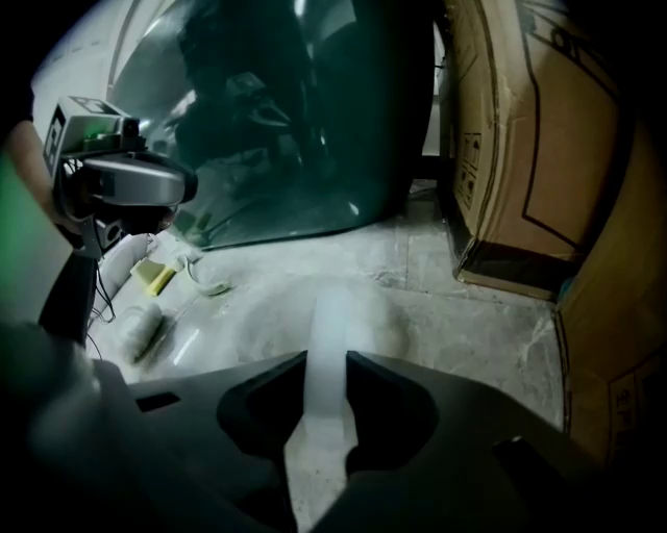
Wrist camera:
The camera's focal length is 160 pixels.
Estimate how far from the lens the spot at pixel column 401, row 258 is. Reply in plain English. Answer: The distance between the lens and the spot at pixel column 401, row 258 is 24.6 cm.
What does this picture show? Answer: A wide-angle view past a dark gripper shows a pale tiled floor with a large shiny dark green object, cardboard boxes on the right, and a hand holding a grey and black device on the left.
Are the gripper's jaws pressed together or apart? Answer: The jaws are apart, with a gap between them.
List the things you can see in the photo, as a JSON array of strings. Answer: ["dark gripper", "large shiny dark green object", "cardboard boxes", "grey and black handheld device", "hand", "black cables", "yellow object", "white items on the floor", "pale tiled floor"]
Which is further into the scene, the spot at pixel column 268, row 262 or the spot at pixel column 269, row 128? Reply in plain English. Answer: Looking at the spot at pixel column 268, row 262 and the spot at pixel column 269, row 128, the one further back is the spot at pixel column 268, row 262.
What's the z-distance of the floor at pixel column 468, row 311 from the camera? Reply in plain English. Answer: The floor at pixel column 468, row 311 lies at roughly 15.7 cm from the camera.
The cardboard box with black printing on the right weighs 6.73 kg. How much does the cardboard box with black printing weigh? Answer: 6.73 kg
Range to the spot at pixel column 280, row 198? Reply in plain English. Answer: Along the camera's viewing axis, the spot at pixel column 280, row 198 is 27.1 cm out.
